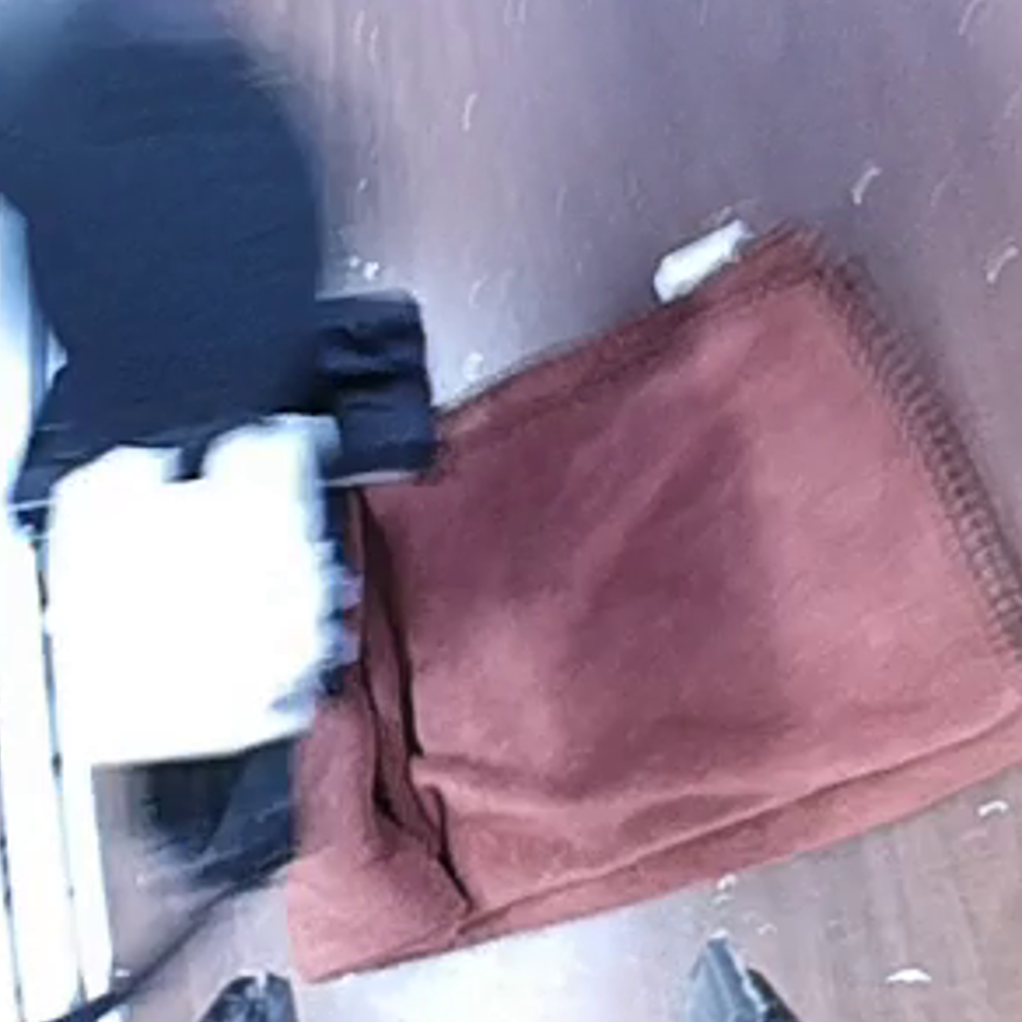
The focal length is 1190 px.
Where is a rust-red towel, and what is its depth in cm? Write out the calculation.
Location: (701, 628)
Edge pixels: (490, 389), (706, 875)
Size in the image = √((706 - 490)² + (875 - 389)²) = 532 px
Actual size ≈ 15.6 cm
Depth = focal length × actual size / size in the image = 1190 × 15.6 / 532 = 34.9 cm
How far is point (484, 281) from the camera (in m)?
0.375
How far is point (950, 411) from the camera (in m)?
0.311
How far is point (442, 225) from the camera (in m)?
0.386
